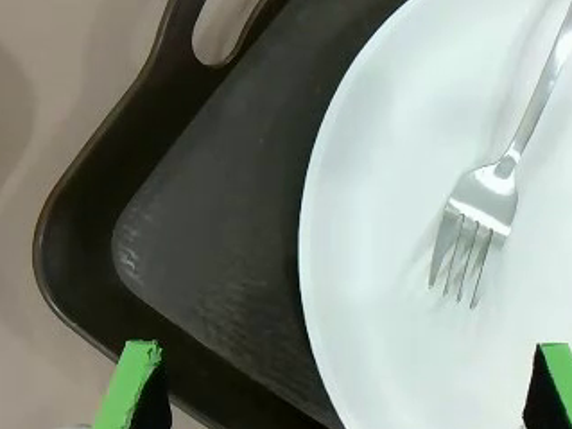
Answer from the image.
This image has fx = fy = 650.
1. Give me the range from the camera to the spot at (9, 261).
9 inches
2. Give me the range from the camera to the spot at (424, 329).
9 inches
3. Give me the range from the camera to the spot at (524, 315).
9 inches
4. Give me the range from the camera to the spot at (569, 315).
9 inches
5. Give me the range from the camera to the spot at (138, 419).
4 inches
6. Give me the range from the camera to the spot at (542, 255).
10 inches
